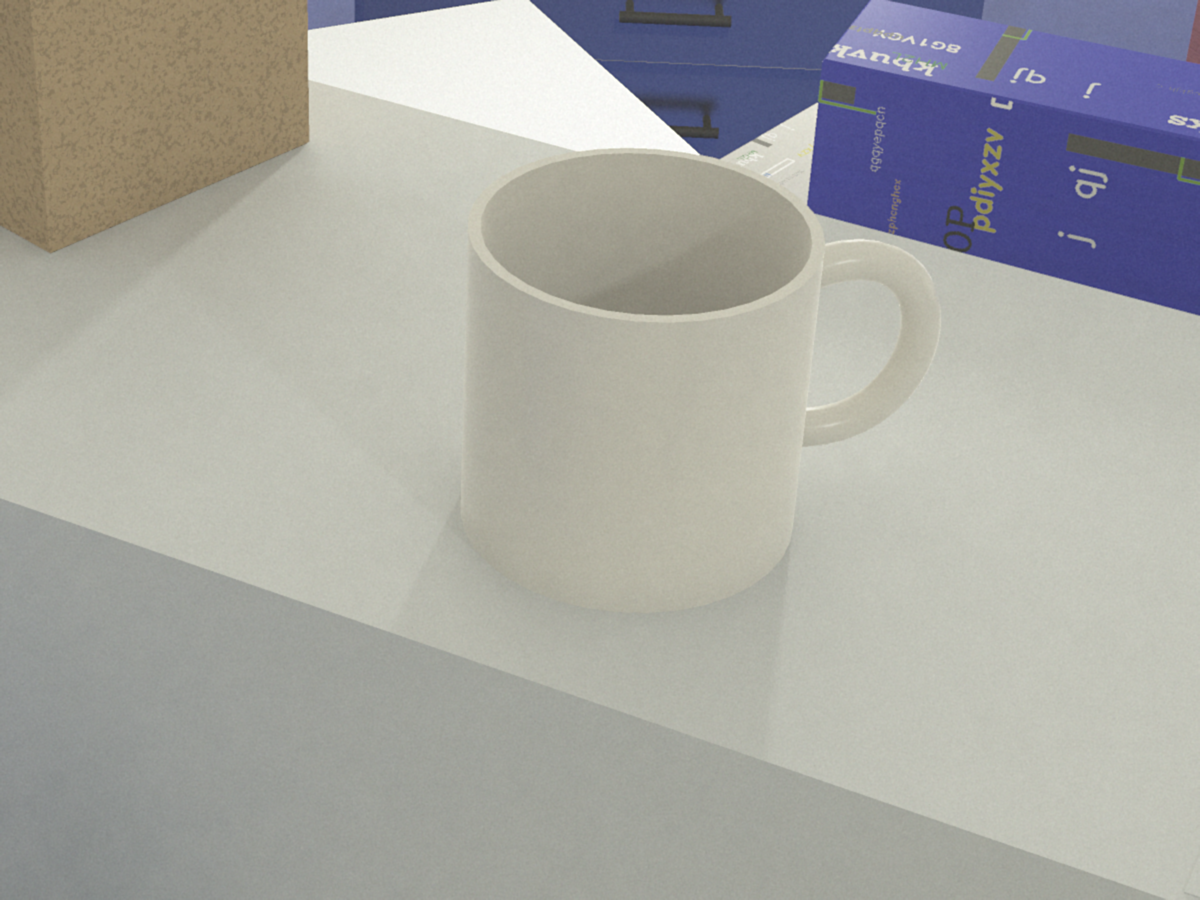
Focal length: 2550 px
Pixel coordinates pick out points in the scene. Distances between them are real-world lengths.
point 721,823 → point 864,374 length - 0.167 m
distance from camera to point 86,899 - 0.698 m
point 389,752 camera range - 0.615 m
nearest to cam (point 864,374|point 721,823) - point 721,823
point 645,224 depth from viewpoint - 0.639 m
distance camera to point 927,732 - 0.575 m
